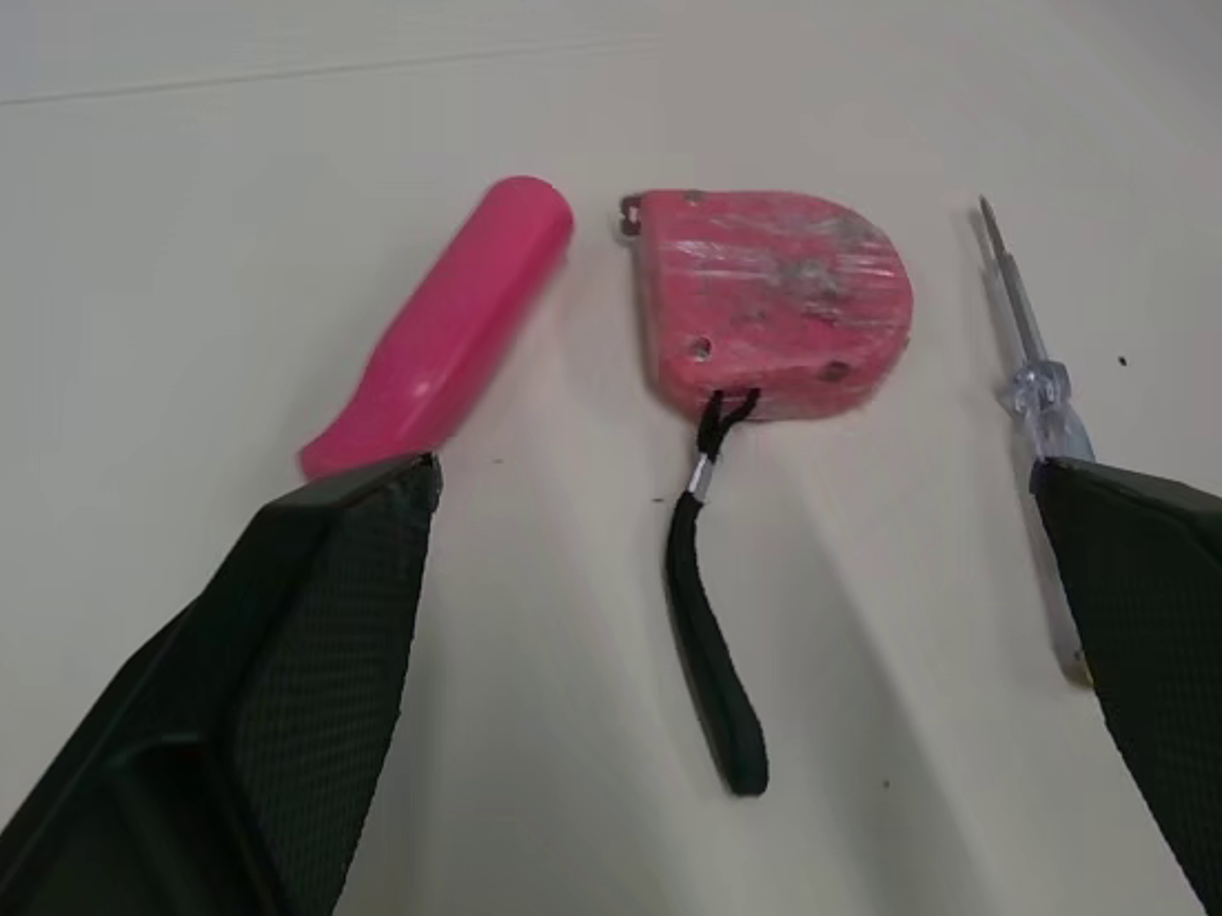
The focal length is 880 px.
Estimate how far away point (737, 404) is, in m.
0.174
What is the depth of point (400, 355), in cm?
15.7
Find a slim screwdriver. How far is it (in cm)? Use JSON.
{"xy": [1030, 347], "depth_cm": 18.8}
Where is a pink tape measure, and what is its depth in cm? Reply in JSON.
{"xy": [775, 300], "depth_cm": 17.9}
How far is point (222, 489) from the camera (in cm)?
15.0
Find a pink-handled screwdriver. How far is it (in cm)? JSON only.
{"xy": [446, 329], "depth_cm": 16.3}
